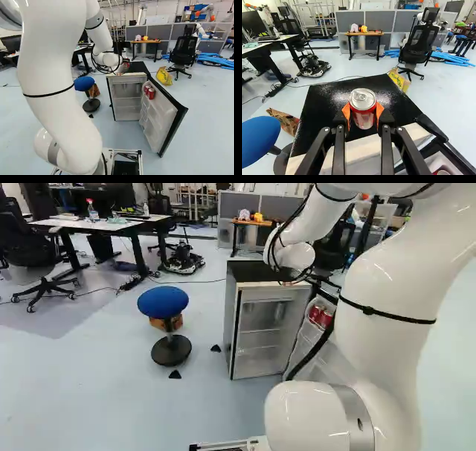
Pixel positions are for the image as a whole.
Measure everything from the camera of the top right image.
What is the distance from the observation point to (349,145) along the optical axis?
26.0 centimetres

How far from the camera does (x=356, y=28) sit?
233.4cm

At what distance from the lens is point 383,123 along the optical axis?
131 mm

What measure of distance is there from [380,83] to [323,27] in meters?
5.583

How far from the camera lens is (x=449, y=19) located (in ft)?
7.495

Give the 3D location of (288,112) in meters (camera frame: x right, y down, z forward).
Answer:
(-1.113, 0.324, 1.297)

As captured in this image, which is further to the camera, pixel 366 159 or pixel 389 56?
pixel 389 56

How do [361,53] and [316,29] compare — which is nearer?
[361,53]

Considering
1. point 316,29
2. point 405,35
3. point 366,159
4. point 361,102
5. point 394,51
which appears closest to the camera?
point 361,102

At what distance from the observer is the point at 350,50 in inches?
106.43

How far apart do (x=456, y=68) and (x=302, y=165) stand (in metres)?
3.421

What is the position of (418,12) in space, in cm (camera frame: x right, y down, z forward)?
(150.9, -215.2, 229.6)

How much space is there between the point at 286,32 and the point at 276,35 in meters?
0.419

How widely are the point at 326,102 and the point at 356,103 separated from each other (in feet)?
0.872

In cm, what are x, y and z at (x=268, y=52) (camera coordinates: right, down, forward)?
(-156.8, -65.3, 140.1)

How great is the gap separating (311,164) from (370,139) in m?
0.220

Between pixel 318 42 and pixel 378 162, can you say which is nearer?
pixel 378 162

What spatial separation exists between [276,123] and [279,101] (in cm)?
124.1

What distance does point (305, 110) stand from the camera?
360 millimetres

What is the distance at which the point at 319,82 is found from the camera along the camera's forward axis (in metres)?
1.868

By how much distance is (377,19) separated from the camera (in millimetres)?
2437

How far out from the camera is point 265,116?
1.928 ft

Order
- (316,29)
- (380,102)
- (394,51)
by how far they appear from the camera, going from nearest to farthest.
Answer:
(380,102)
(394,51)
(316,29)
